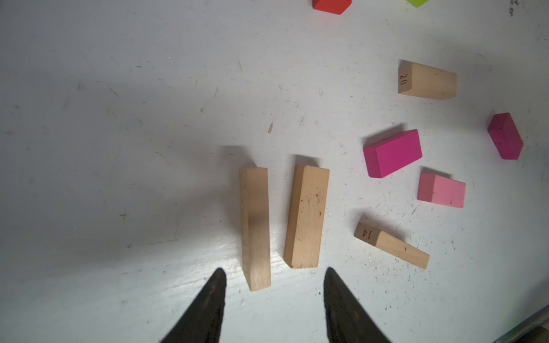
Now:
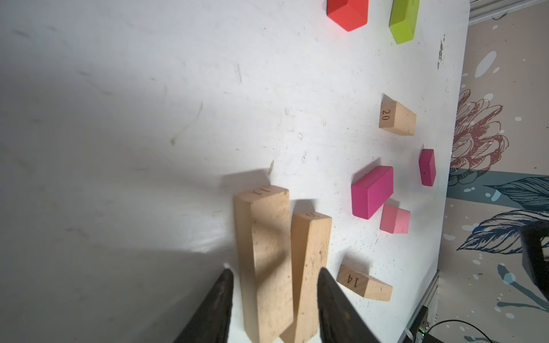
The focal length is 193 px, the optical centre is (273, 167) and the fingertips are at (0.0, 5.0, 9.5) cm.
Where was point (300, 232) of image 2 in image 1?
[298, 177]
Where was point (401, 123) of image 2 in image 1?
[424, 84]
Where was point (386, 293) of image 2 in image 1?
[417, 257]
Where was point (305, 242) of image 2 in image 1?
[301, 182]
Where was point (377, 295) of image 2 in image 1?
[398, 253]
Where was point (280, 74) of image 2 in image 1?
[272, 61]
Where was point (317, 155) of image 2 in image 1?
[316, 120]
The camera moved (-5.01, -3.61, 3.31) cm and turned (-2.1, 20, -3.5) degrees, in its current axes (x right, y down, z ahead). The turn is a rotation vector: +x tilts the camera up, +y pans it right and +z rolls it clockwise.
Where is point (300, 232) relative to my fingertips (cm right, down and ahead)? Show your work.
Match in image 1: (298, 177)
Lens distortion: small
Corrected for the turn = (298, 177) rotated by (2.1, -20, 3.5) degrees = (229, 169)
Disparity in x = 229 - 300 = -71 px
Pixels from centre = 229 - 273 = -44 px
Depth = (focal length * move right - pixels from centre * move ahead) / disparity = (193 * (-5.01) - (-44) * 3.31) / (-71) = (-966.93 - (-145.64)) / (-71) = -821.29 / (-71) = 11.6 cm
Right of the camera ≈ 1.7 cm
Down from the camera ≈ 3.7 cm
From the fingertips = (right, down, depth) - fingertips = (1.7, 3.7, 11.6) - (0.0, 5.0, 9.5) = (1.7, -1.3, 2.1) cm
Between the fingers? no
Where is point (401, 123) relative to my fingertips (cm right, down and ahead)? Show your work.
Match in image 1: (424, 84)
Lens distortion: small
Corrected for the turn = (424, 84) rotated by (2.1, -20, 3.5) degrees = (341, 97)
Disparity in x = 341 - 401 = -60 px
Pixels from centre = 341 - 273 = 68 px
Depth = (focal length * move right - pixels from centre * move ahead) / disparity = (193 * (-5.01) - 68 * 3.31) / (-60) = (-966.93 - 225.08) / (-60) = -1192.01 / (-60) = 19.9 cm
Right of the camera ≈ 13.3 cm
Down from the camera ≈ -4.3 cm
From the fingertips = (right, down, depth) - fingertips = (13.3, -4.3, 19.9) - (0.0, 5.0, 9.5) = (13.3, -9.3, 10.4) cm
Between the fingers? no
